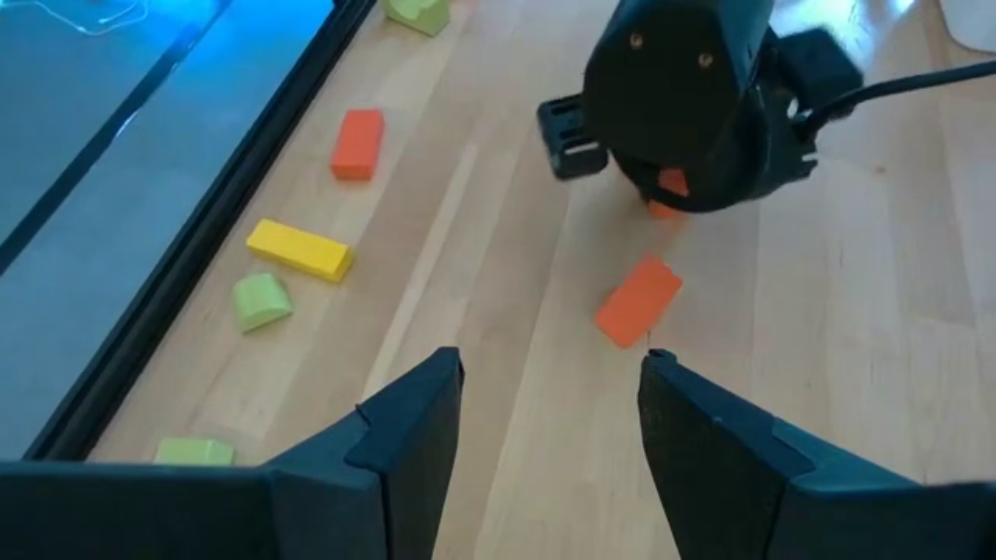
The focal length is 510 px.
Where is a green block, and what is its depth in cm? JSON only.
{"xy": [260, 297], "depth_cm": 33.5}
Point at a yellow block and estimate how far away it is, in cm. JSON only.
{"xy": [296, 248], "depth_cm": 35.5}
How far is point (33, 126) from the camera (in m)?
1.586
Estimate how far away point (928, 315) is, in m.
0.337
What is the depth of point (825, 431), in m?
0.302
